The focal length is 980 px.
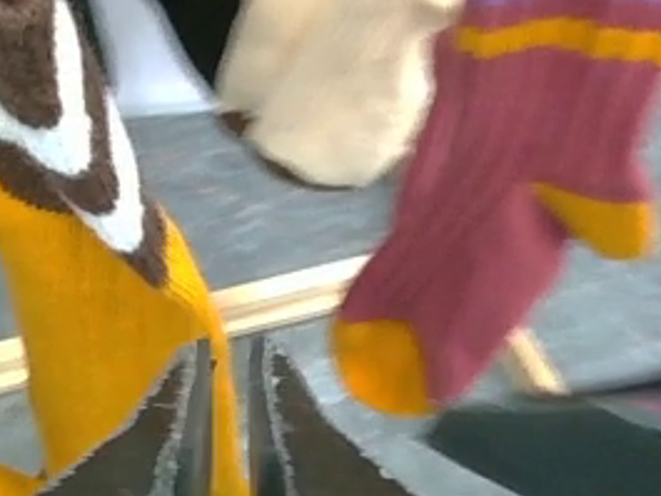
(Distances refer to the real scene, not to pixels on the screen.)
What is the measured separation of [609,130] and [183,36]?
0.274 meters

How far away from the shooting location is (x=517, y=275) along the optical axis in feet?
1.188

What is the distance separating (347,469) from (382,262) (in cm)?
30.2

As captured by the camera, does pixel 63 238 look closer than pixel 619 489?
Yes

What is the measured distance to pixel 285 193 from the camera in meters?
0.685

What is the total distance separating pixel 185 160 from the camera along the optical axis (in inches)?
27.15

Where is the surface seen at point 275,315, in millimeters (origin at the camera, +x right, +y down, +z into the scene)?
(-35, 41, 601)

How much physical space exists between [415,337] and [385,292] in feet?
0.076

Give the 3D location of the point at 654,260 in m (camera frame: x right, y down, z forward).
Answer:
(0.224, 0.009, 0.700)

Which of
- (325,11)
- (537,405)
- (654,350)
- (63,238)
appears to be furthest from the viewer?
(654,350)

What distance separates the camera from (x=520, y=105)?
0.314 metres

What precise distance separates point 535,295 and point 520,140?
71mm

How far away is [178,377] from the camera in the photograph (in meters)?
0.124

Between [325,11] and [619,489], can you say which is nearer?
[619,489]

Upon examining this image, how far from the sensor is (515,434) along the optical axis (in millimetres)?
242

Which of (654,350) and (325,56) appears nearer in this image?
(325,56)

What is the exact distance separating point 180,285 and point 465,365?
0.838ft

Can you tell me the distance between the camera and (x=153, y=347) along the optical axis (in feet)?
0.581

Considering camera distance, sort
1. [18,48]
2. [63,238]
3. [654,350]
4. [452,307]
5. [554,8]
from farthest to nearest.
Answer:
[654,350], [452,307], [554,8], [63,238], [18,48]

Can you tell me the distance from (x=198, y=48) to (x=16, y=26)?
0.404 m

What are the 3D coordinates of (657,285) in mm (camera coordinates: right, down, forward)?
(221, 25, 687)

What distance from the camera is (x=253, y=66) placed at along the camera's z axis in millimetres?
475

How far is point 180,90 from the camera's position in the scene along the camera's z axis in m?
0.717
